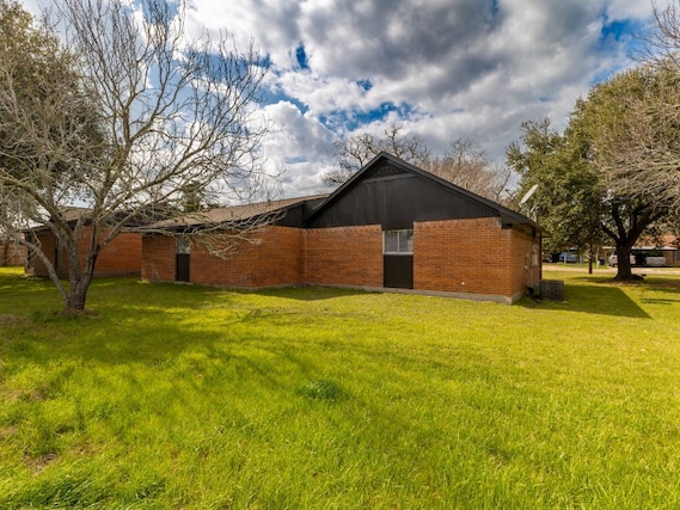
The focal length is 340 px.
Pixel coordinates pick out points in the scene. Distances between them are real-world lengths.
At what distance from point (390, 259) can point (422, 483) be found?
37.0ft

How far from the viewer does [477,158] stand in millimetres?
34897

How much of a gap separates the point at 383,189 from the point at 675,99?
916cm

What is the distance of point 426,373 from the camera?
445 cm

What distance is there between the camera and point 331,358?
4935 millimetres

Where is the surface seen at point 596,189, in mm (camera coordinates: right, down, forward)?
(12575, -3213, 17023)

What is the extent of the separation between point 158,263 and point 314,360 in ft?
48.1

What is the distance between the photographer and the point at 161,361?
4.75 metres

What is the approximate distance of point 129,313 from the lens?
8.43 metres

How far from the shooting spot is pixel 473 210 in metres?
11.6

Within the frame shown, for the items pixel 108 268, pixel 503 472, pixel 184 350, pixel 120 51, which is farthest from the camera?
pixel 108 268

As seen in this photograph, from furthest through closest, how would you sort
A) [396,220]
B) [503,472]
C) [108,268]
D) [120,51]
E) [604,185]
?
[108,268] → [604,185] → [396,220] → [120,51] → [503,472]

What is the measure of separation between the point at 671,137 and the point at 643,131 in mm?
1548

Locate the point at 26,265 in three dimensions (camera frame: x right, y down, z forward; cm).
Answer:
(-1861, 65, 1970)

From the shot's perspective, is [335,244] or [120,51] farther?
[335,244]

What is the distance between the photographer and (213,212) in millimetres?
18877

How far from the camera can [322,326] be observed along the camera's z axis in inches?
280

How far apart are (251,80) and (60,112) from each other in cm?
404

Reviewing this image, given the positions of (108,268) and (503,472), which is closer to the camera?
(503,472)

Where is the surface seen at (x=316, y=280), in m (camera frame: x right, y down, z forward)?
(-1.09, 1.14, 15.36)

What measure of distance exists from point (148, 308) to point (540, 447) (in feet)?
30.9

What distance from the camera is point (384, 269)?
13599 millimetres
